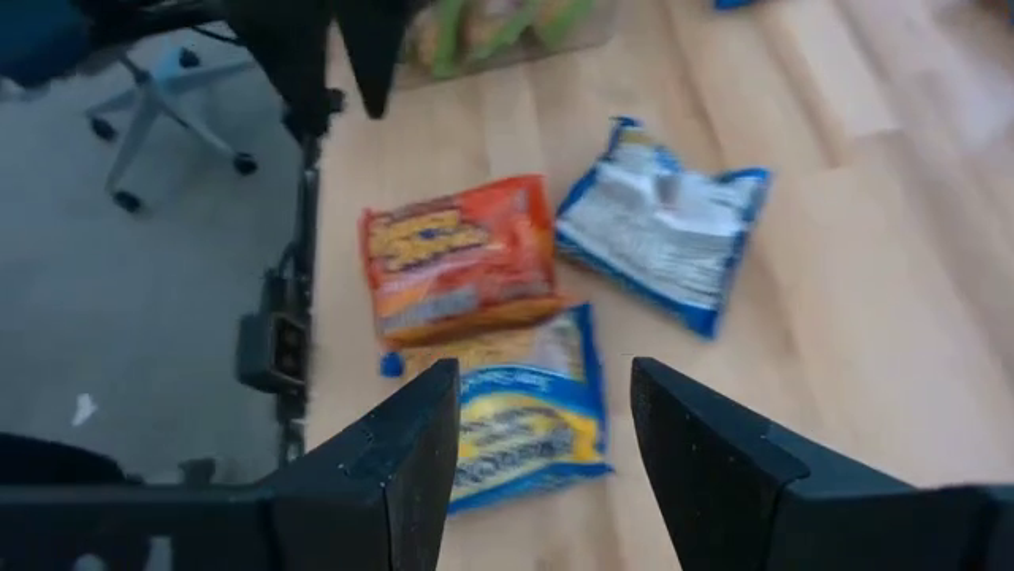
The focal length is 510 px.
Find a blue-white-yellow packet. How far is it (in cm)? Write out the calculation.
Location: (656, 219)
Opposite edges: (570, 190), (742, 256)
Size in the image = √((742 − 570)² + (256 − 190)²) = 184 px
True size ≈ 12.7 cm
Distance from the camera = focal length × true size ÷ size in the image = 510 × 12.7 ÷ 184 = 35.2 cm
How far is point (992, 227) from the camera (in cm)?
34.7
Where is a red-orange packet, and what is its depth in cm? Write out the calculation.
Location: (455, 248)
Opposite edges: (368, 280), (553, 243)
Size in the image = √((553 − 368)² + (280 − 243)²) = 189 px
True size ≈ 13.2 cm
Distance from the camera = focal length × true size ÷ size in the image = 510 × 13.2 ÷ 189 = 35.6 cm
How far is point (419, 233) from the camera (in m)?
0.364
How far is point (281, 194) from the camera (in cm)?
156.4
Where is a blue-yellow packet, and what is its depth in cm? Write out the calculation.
Location: (533, 402)
Opposite edges: (495, 331), (536, 491)
Size in the image = √((536 − 495)² + (491 − 331)²) = 165 px
True size ≈ 9.7 cm
Distance from the camera = focal length × true size ÷ size in the image = 510 × 9.7 ÷ 165 = 30.0 cm
